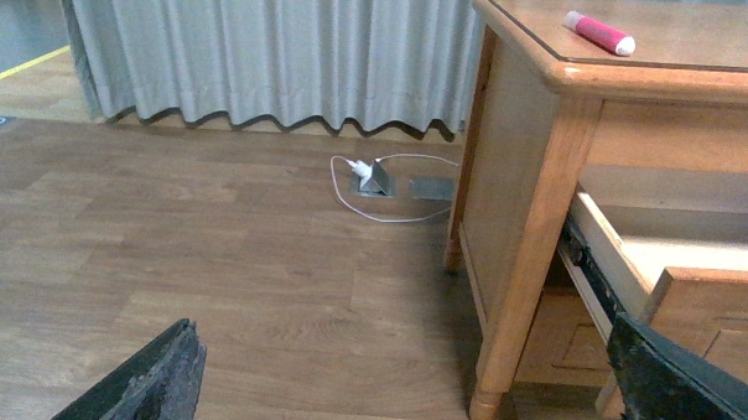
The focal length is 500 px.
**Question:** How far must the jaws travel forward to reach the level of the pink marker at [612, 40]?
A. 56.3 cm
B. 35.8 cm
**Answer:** B

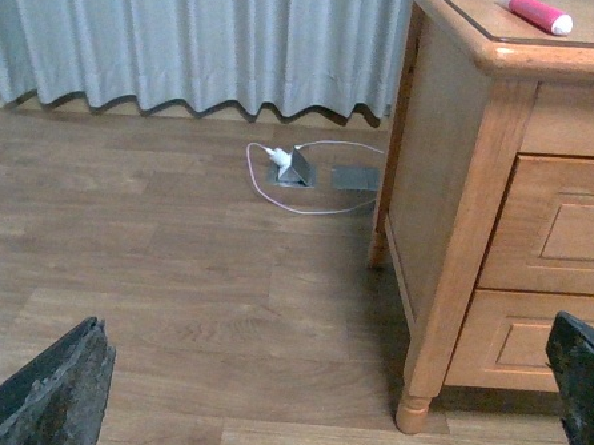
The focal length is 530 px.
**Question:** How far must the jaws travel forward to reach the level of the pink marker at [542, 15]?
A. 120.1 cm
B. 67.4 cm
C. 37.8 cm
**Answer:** C

